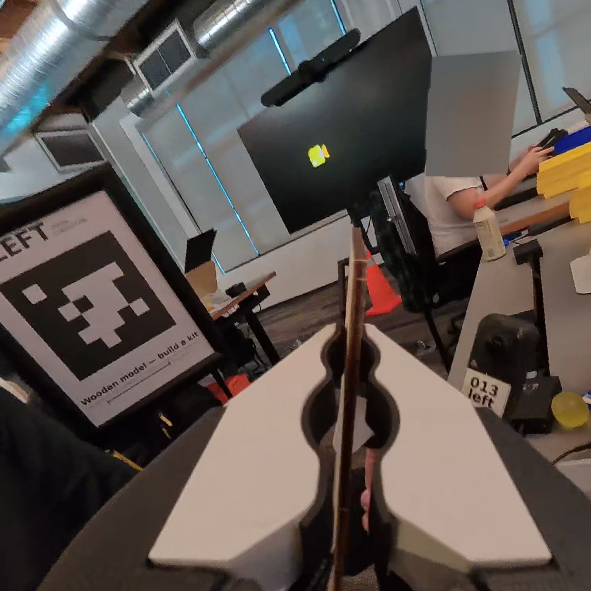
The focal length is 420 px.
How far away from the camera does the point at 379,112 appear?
11.076ft

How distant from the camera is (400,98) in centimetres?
327.3

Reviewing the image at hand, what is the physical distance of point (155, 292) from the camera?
65.0cm

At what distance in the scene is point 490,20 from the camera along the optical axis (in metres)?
4.130

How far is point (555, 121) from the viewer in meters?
4.062

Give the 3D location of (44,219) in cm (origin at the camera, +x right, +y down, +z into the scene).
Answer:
(-30.8, -8.4, 60.4)

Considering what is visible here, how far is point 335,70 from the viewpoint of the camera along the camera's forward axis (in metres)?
3.464

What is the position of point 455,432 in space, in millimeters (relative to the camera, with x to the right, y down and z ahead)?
(34, 29, 80)

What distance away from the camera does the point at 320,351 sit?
113mm

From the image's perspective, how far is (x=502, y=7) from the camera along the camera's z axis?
13.323ft

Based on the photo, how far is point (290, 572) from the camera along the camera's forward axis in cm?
6.4

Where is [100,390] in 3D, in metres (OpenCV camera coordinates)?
(-0.272, 0.146, 0.626)
